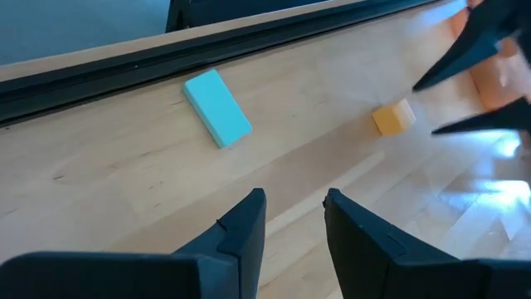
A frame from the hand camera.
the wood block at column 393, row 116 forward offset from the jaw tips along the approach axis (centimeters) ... 21.7
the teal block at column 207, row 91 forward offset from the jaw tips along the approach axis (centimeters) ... 12.7
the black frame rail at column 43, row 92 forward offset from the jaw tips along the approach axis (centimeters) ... 7.7
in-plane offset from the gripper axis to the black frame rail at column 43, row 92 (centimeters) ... left 15.5, then up 3.3
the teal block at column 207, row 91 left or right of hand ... left
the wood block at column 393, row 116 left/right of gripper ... right
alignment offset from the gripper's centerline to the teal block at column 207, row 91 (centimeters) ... left 6.0, then up 2.7
